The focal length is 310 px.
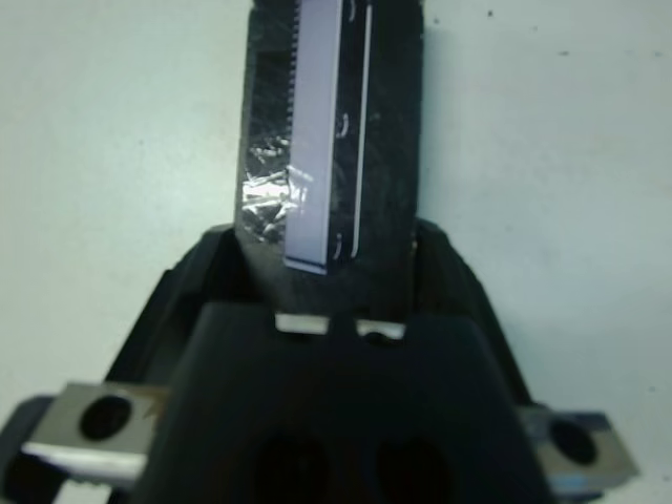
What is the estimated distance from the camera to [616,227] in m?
0.129

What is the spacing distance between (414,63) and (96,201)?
144mm

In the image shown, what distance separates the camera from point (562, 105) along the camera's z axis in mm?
133

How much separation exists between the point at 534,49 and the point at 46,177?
9.02 inches

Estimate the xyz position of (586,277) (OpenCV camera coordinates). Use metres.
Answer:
(0.112, 0.010, 0.129)

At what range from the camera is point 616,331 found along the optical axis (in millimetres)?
127

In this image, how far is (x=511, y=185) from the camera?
0.131 metres

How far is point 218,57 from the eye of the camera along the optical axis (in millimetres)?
143

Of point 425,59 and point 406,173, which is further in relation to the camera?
point 425,59

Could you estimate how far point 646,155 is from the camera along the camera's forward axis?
130 mm

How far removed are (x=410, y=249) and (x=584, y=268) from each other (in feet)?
0.291

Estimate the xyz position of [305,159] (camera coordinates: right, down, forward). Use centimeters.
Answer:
(-0.5, -3.2, 10.3)

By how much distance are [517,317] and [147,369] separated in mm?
135

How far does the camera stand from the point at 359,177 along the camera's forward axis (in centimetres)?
10.0

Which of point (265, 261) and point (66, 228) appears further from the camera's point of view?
point (66, 228)

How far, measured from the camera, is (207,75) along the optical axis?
142 mm

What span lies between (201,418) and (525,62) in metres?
0.177

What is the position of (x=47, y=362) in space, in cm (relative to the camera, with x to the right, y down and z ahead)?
(-12.6, 5.0, 14.0)

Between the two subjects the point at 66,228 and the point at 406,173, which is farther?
the point at 66,228

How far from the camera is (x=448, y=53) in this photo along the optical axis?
0.136 m

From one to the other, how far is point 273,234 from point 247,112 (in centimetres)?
4.5
